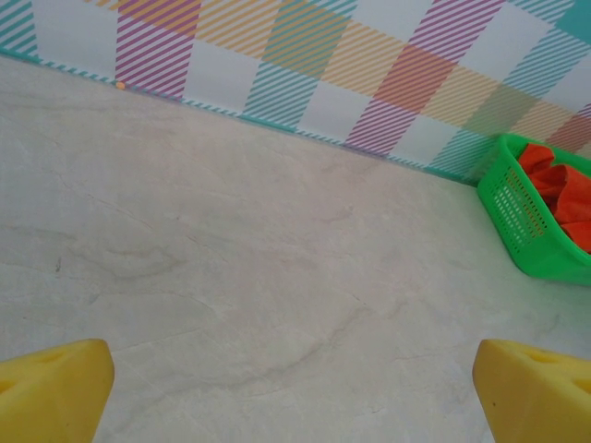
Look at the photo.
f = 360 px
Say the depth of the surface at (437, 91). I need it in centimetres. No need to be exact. 54 cm
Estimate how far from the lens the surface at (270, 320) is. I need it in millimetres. 346 mm
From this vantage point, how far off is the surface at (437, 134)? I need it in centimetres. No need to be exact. 61 cm
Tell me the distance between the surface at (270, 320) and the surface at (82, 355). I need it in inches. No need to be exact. 11 in
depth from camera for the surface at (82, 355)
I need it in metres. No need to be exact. 0.08 m
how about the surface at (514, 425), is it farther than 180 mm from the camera no
